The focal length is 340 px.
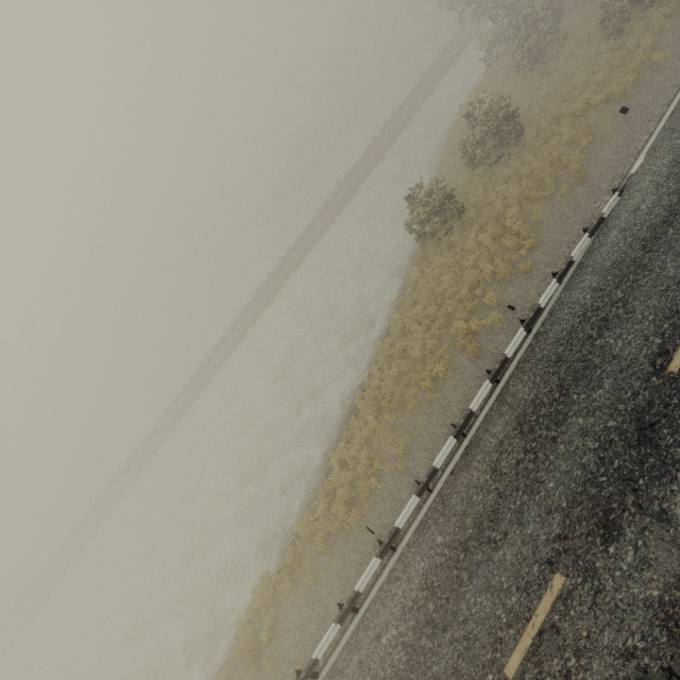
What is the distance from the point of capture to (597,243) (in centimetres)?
1120

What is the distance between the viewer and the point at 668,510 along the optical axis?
6.54 m

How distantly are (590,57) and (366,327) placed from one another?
62.5 ft

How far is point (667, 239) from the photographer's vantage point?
31.3 feet

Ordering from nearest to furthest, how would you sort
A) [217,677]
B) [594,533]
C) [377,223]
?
1. [594,533]
2. [217,677]
3. [377,223]

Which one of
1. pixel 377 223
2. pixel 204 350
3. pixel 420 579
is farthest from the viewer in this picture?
pixel 204 350

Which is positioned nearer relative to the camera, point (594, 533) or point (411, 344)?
point (594, 533)

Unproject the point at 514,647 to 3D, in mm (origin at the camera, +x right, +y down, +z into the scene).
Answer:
(3580, 6301, 6965)

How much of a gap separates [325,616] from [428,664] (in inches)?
155

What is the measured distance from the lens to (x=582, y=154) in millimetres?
14008

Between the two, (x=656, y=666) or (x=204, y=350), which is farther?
(x=204, y=350)

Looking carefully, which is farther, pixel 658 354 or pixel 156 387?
pixel 156 387

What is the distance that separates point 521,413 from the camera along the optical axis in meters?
9.72

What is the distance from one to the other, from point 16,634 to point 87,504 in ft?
45.6

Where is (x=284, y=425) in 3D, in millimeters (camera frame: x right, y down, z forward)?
(-3315, 5082, 20203)

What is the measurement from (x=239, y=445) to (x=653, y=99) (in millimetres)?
27110

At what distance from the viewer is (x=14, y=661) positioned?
98.5ft

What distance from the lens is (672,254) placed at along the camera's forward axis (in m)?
9.23

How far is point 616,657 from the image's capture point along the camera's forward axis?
19.6ft

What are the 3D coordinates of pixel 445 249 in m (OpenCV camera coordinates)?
(5.55, -4.77, 17.86)
